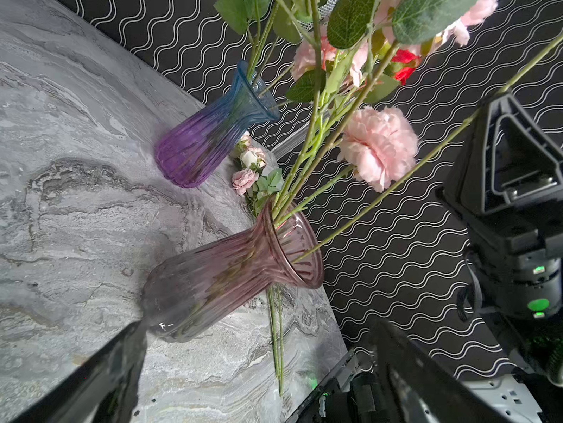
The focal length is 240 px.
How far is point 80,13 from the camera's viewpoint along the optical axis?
42.2cm

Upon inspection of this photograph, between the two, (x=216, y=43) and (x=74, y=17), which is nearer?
(x=74, y=17)

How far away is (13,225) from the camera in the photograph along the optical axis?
0.21 metres

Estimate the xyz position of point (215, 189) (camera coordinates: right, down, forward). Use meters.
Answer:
(-0.153, -0.049, 0.526)

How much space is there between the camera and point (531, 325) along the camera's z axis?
0.25 metres

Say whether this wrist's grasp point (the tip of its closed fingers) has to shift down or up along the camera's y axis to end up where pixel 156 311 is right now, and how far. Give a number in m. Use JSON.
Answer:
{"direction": "down", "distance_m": 0.062}

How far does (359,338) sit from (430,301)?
22.4cm

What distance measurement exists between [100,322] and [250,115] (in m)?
0.31

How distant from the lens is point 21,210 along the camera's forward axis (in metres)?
0.22

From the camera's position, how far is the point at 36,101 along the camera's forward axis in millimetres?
276

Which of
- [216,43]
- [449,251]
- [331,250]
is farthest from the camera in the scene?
[331,250]

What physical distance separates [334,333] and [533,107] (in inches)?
29.08

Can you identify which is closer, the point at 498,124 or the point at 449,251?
the point at 498,124

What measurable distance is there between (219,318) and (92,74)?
432 millimetres

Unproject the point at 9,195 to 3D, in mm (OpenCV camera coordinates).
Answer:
(-281, -15, 218)

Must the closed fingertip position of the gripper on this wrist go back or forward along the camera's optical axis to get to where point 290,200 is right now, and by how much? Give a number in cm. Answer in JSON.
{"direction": "forward", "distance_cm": 13.7}

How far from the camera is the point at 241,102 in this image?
0.34m

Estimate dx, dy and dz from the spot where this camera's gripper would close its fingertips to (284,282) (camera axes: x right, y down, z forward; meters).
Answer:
(0.010, 0.015, 0.125)

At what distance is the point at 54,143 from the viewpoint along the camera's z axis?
0.27 meters

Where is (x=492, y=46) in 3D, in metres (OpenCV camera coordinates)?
(0.589, -0.434, 0.693)

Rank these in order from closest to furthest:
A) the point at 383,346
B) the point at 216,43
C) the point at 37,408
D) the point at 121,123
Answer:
the point at 37,408 < the point at 383,346 < the point at 121,123 < the point at 216,43

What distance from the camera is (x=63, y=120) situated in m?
0.30

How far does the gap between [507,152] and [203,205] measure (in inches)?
17.02

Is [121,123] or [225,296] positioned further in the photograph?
[121,123]

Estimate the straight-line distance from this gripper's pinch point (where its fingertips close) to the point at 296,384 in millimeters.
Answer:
461

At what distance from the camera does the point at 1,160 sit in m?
0.22

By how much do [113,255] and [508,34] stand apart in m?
1.05
